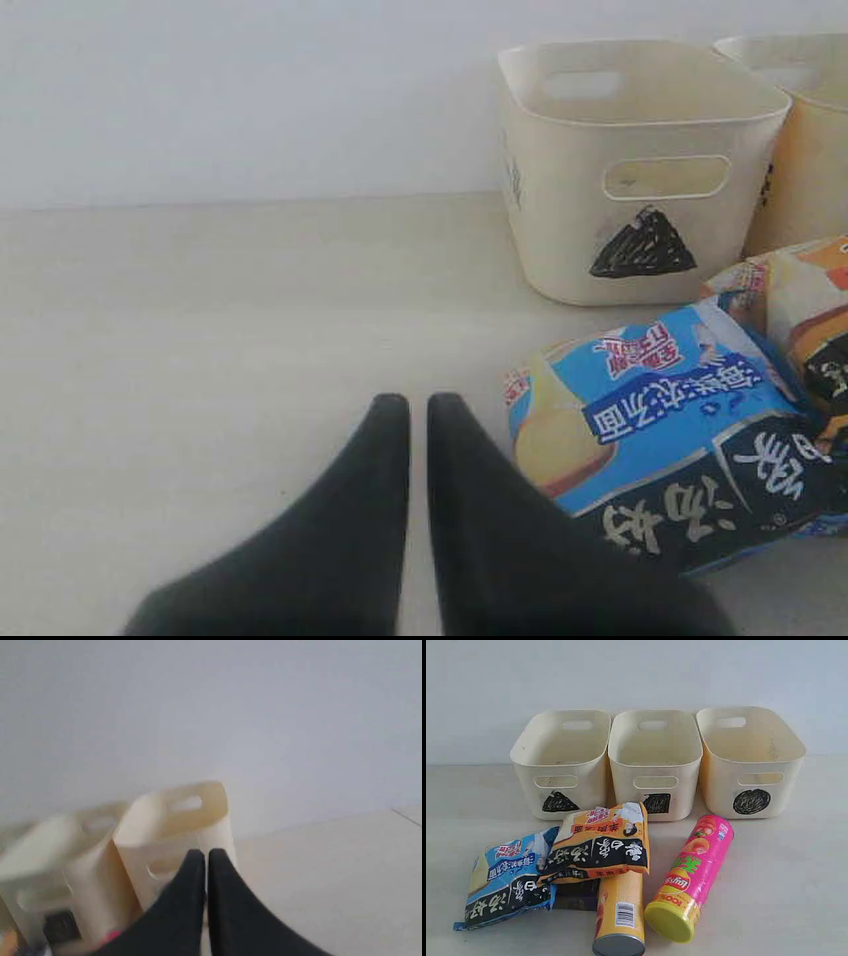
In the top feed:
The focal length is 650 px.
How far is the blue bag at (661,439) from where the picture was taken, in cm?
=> 24.3 cm
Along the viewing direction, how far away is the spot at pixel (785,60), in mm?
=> 608 mm
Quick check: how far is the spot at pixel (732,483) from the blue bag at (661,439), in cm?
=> 2.6 cm
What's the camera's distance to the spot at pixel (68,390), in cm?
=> 42.8 cm
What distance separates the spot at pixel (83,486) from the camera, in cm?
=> 35.6 cm
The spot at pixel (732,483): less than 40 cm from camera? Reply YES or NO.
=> YES
